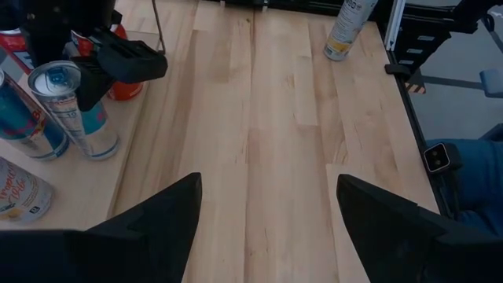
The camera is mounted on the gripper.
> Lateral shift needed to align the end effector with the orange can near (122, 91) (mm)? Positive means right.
-218
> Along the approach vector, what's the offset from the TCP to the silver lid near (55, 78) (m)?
0.169
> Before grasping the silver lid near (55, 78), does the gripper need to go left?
Yes.
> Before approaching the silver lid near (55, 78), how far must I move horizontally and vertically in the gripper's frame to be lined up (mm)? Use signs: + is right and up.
(-215, 30)
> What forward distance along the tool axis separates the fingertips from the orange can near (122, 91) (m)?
0.308
